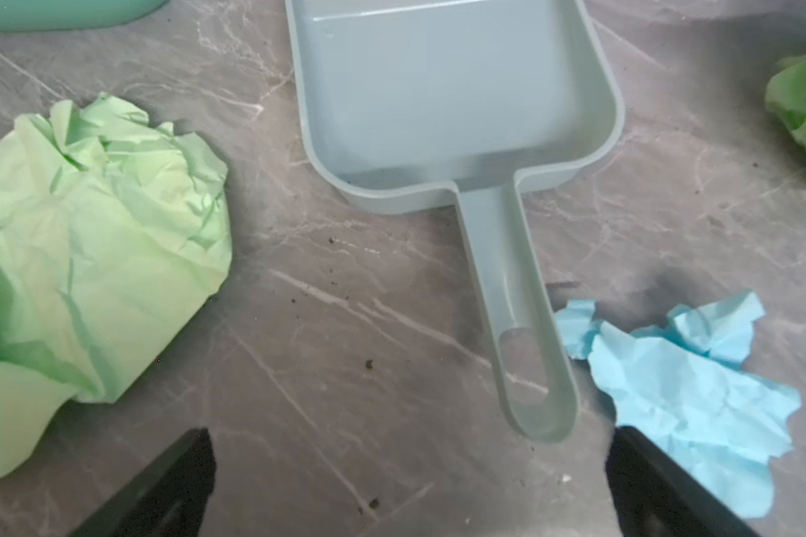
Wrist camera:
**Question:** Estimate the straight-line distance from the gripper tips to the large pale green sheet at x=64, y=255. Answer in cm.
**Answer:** Around 13.1 centimetres

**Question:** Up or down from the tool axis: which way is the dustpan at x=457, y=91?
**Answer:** Up

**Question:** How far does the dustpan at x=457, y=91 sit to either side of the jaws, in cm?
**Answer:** Right: 2.2 centimetres

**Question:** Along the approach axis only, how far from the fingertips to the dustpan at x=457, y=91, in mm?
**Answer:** Around 124 millimetres

